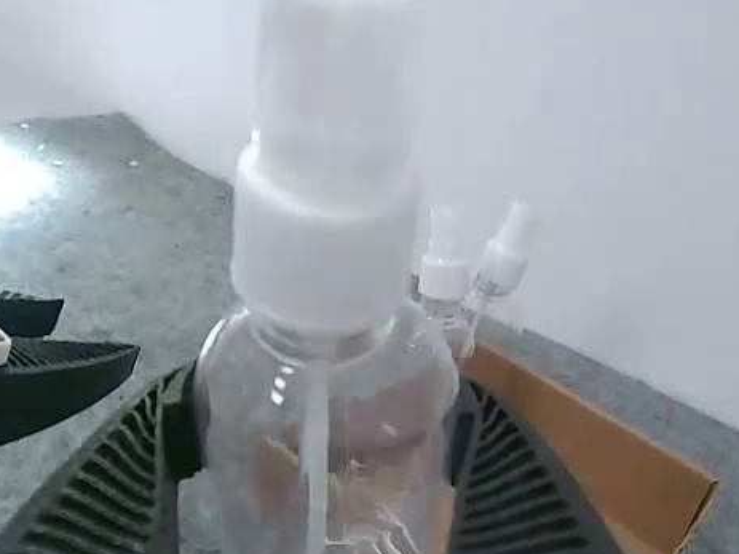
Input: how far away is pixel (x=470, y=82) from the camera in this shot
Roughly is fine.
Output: Roughly 62 centimetres.
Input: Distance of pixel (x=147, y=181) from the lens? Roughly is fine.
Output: Roughly 74 centimetres.
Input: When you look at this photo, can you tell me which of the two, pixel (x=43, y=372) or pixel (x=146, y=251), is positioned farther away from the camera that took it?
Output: Pixel (x=146, y=251).
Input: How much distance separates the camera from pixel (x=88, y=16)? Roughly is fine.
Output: Roughly 84 centimetres.
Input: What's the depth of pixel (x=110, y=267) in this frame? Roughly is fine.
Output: Roughly 60 centimetres.
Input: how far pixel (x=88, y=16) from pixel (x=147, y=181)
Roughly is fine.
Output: Roughly 26 centimetres.
